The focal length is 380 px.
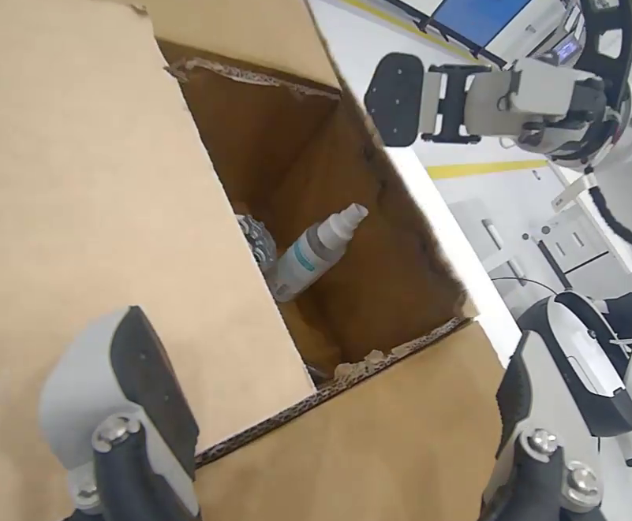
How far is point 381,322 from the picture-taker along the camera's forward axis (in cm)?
37.2

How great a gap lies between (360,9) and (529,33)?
2.544 meters

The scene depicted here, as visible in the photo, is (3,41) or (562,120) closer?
(3,41)

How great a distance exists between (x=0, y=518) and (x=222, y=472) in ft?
0.217

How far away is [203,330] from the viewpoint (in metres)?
0.153

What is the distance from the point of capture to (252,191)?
416mm

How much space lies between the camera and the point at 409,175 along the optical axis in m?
0.720

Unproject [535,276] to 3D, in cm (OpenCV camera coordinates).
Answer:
(142.8, 9.7, 238.5)

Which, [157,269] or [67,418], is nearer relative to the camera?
[67,418]

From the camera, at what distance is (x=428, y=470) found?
0.185 meters

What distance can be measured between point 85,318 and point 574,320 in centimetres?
199.0

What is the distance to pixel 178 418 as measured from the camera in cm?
9.8

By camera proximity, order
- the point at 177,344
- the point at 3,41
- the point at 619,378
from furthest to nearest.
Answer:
1. the point at 619,378
2. the point at 3,41
3. the point at 177,344

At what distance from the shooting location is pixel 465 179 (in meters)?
2.600

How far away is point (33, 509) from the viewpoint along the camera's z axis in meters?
0.096

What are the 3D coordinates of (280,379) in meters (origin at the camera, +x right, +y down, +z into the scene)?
(-0.016, 0.053, 0.163)

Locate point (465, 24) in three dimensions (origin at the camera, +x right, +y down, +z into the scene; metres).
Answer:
(1.433, -2.267, 3.807)

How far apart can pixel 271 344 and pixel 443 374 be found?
126 mm

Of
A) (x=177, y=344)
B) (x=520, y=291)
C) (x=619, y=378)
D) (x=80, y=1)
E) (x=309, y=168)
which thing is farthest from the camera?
(x=520, y=291)

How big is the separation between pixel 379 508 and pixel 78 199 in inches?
7.29

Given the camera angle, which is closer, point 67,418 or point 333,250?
point 67,418

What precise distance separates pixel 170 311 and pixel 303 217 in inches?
11.09

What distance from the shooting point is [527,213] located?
9.761 feet
